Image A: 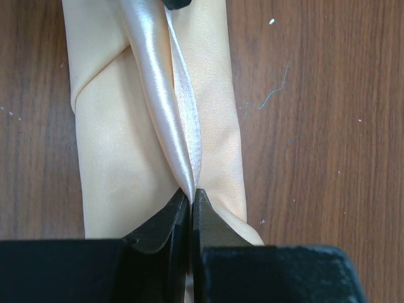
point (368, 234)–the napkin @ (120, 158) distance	0.215 metres.
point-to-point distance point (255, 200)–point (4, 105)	0.169 metres.
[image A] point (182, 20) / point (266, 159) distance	0.110 metres.
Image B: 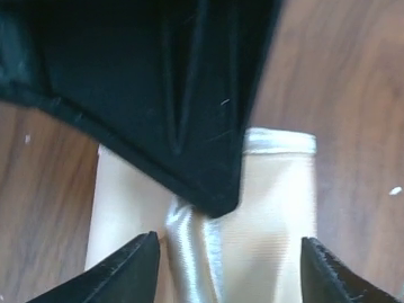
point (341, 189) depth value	0.208 metres.
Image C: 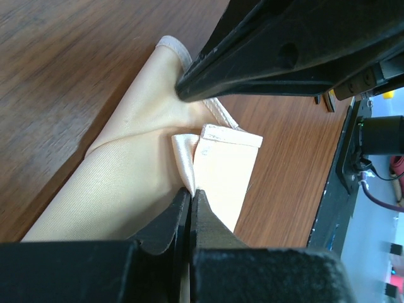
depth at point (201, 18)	0.167 metres.
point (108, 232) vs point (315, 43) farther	Point (108, 232).
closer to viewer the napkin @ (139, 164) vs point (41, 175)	Point (41, 175).
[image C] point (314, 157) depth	0.311 metres.
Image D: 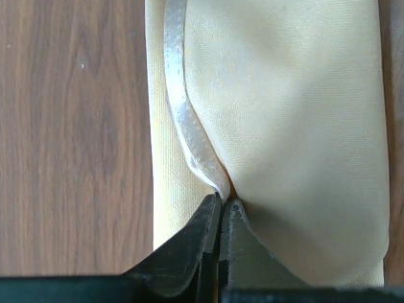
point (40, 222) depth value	0.234 metres.
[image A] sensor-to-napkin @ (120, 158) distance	0.141 metres.
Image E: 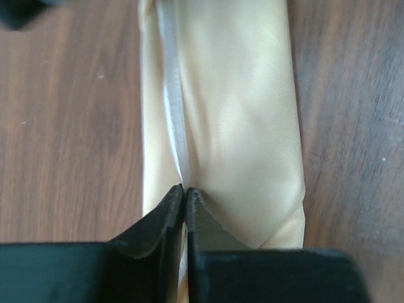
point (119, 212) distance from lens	0.194 metres.
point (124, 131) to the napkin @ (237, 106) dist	0.084 metres.
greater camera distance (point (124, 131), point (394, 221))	Point (124, 131).
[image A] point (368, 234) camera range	0.212 metres.
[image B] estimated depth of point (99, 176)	0.198 metres.
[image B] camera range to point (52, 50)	0.094 metres.
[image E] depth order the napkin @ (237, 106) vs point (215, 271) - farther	The napkin @ (237, 106).
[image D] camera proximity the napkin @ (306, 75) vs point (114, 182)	The napkin @ (306, 75).
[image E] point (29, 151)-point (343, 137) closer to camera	Point (343, 137).
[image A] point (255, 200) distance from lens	0.182 metres.
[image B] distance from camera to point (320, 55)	0.225 metres.
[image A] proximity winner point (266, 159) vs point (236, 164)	Point (236, 164).
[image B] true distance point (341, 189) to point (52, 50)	0.156 metres.
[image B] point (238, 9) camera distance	0.115 metres.
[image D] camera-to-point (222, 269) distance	0.082 metres.
